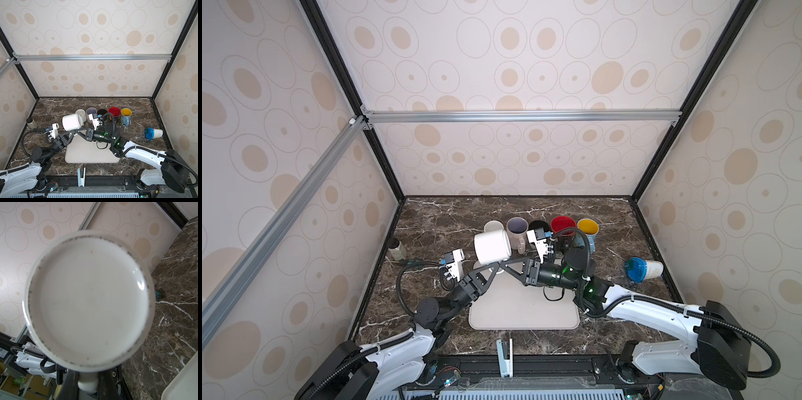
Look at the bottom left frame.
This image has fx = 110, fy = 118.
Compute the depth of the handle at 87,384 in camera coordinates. 0.071 metres
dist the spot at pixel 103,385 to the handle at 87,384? 0.013 metres
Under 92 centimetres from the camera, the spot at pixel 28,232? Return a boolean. true
